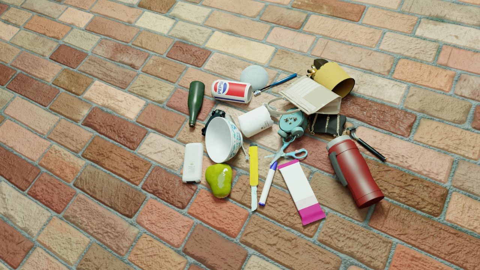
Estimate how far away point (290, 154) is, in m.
1.07
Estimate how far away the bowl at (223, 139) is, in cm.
109.5
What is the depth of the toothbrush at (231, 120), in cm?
113.6
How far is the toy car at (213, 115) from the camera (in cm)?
117.1
